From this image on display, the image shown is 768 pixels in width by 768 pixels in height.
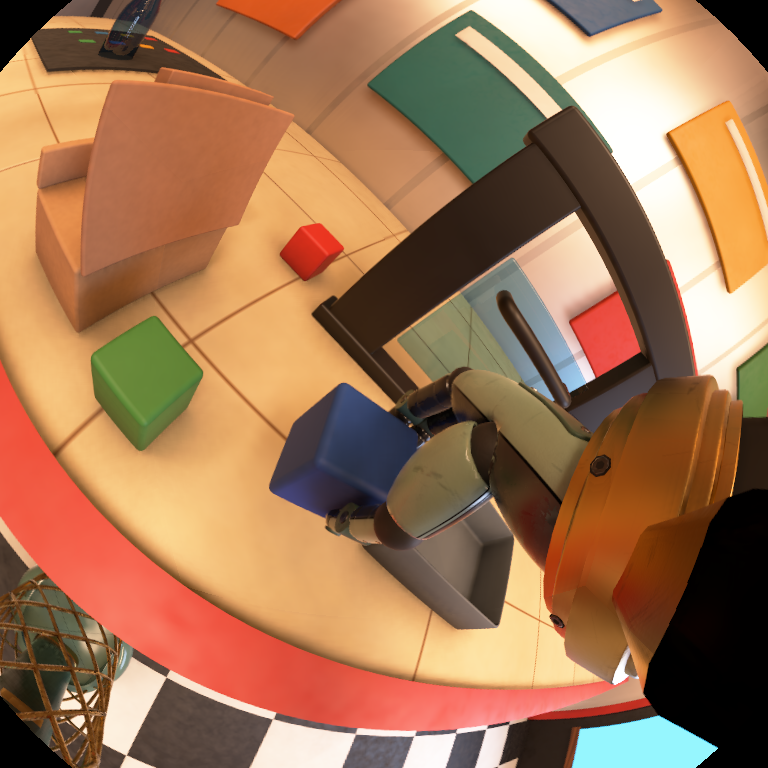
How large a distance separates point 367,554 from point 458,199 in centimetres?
30.9

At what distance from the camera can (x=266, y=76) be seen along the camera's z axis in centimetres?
60.1

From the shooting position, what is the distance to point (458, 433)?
0.079 metres

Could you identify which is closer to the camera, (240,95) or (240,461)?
(240,95)

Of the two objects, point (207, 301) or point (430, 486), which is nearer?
point (430, 486)

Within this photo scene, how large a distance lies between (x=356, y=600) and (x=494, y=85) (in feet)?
3.605

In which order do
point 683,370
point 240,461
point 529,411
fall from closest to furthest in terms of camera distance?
point 529,411, point 240,461, point 683,370

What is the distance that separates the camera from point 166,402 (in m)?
0.121

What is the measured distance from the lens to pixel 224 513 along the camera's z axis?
159 mm

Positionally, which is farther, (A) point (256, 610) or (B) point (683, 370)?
(B) point (683, 370)

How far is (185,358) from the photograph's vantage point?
0.453 ft

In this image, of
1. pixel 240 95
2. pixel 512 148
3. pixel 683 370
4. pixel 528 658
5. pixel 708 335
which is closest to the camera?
pixel 240 95

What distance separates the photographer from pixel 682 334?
197 millimetres

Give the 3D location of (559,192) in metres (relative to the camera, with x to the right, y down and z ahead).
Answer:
(0.147, -0.160, 0.183)

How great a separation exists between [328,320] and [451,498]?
0.271 meters

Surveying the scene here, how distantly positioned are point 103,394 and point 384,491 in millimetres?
155

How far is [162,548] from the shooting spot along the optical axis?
11.8cm

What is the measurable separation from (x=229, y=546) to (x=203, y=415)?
90mm

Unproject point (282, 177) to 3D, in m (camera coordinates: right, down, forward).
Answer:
(-0.185, -0.376, 0.430)

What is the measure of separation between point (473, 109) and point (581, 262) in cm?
56.8

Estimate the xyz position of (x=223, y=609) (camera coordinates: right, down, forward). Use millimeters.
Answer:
(-96, 134, 123)

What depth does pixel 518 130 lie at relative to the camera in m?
0.556

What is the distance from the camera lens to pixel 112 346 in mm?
106
